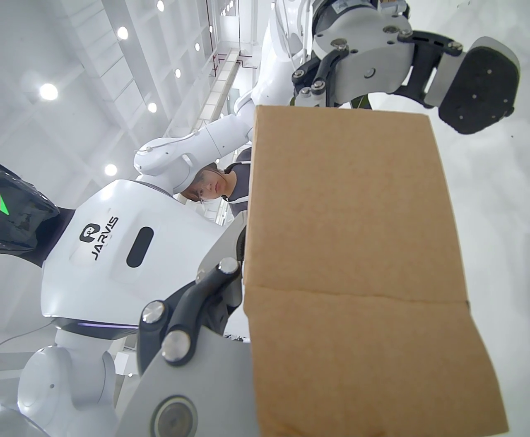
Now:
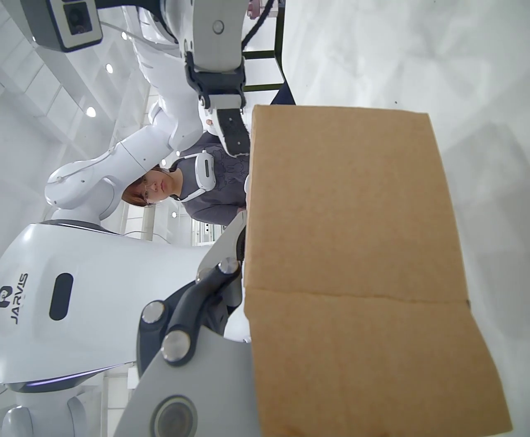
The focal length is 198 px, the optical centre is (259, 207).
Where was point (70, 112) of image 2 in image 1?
[134, 104]
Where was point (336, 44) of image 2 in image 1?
hidden
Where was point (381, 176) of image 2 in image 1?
moved
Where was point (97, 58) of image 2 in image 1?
[169, 61]
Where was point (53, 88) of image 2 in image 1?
[125, 79]
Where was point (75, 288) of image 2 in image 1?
[153, 243]
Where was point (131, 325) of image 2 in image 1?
hidden
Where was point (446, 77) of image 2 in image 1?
out of view
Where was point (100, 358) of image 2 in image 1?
hidden
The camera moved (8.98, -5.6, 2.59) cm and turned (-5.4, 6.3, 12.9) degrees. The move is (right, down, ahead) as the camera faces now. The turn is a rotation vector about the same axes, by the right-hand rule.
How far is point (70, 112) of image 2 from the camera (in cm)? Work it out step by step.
In image 1: (134, 104)
Lens distortion: too large to triangulate
Estimated depth ~ 387.9 cm
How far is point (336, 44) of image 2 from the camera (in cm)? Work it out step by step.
In image 1: hidden, so can't triangulate
Estimated depth ~ 23.5 cm
